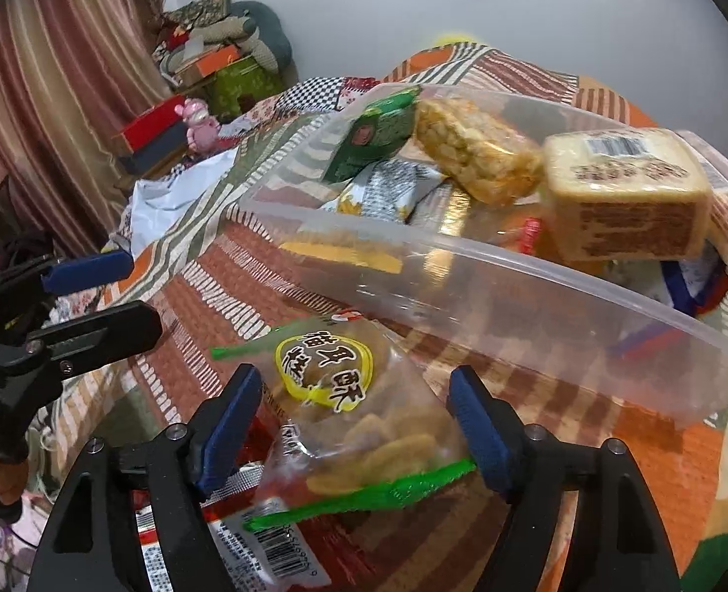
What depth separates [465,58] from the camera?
43.2 centimetres

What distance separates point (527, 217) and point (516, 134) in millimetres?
48

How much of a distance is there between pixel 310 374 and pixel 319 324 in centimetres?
2.5

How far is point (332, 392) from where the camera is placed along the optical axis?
0.095 metres

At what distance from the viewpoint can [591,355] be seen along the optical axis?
90mm

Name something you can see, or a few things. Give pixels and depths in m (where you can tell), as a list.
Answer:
- clear plastic container (512, 281)
- green packet (377, 133): 0.138 m
- barcode (283, 550): 0.077 m
- golden puffed-rice bar (476, 157): 0.131 m
- wrapped square cake (622, 192)

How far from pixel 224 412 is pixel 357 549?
73 mm

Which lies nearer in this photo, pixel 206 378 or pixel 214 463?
pixel 214 463

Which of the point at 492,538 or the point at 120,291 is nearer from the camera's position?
the point at 492,538

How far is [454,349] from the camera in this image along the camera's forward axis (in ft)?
0.456

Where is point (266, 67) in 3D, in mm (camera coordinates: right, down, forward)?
(-482, -1154, 1184)

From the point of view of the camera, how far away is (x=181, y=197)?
0.590 m

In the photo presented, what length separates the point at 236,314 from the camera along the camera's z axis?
179 millimetres

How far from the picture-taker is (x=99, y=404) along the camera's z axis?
14.6cm

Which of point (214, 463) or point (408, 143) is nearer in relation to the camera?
point (214, 463)

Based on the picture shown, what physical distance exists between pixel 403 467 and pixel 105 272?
0.557 feet

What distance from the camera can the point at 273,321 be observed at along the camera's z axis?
16.9cm

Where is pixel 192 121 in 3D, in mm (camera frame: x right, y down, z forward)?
(-542, -558, 755)
